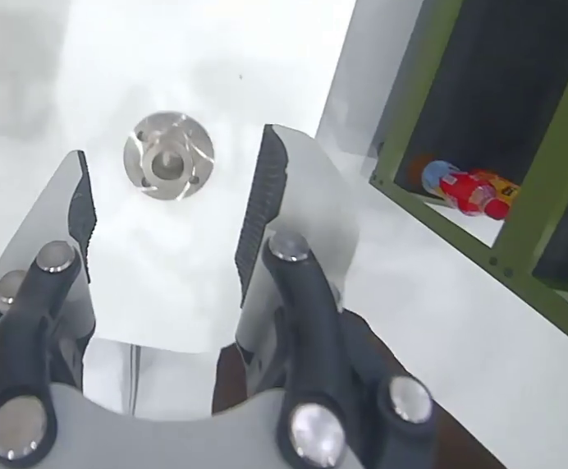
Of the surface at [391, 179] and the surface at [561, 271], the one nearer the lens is the surface at [561, 271].
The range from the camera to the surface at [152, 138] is 21.9 cm.
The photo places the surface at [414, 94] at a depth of 73.4 cm.
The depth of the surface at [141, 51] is 20.3 cm.
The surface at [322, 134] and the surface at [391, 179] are 20.0 cm apart.
